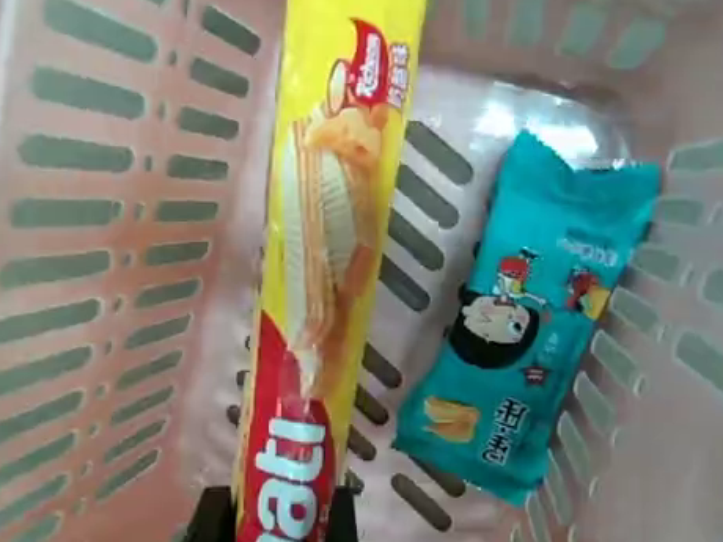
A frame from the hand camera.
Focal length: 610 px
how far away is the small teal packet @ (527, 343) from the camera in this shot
22.1 centimetres.
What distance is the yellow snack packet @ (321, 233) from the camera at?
About 10.6 centimetres from the camera.
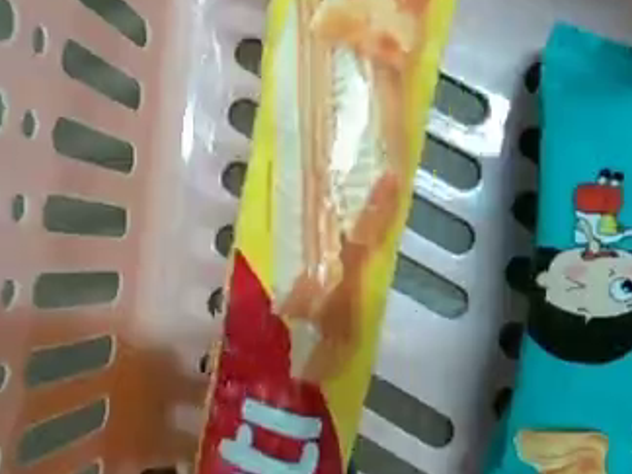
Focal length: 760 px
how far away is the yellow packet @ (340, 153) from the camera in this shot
10.0 centimetres.
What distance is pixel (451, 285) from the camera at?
About 21.2 centimetres from the camera.
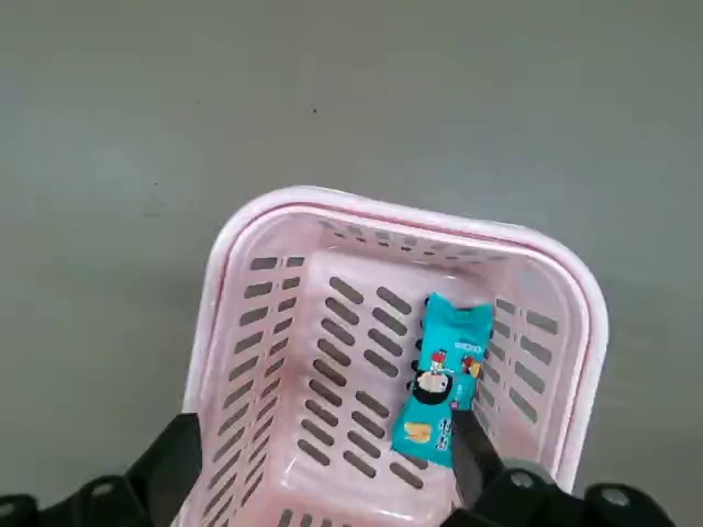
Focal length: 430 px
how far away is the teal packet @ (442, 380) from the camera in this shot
32.4 centimetres.
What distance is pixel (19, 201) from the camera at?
About 38.9 centimetres from the camera.
